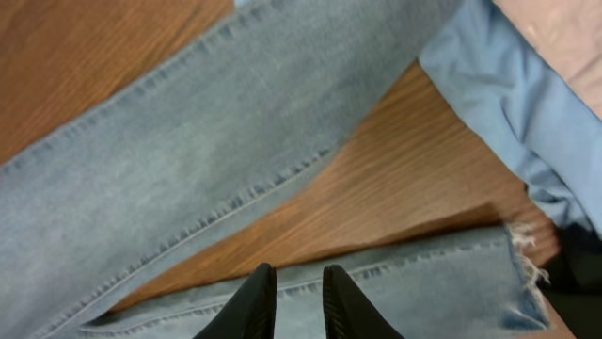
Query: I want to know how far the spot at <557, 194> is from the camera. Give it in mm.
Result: 227
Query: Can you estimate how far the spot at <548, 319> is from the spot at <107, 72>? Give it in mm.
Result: 462
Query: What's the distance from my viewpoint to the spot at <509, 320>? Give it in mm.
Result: 282
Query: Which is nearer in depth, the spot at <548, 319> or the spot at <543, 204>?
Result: spot at <543, 204>
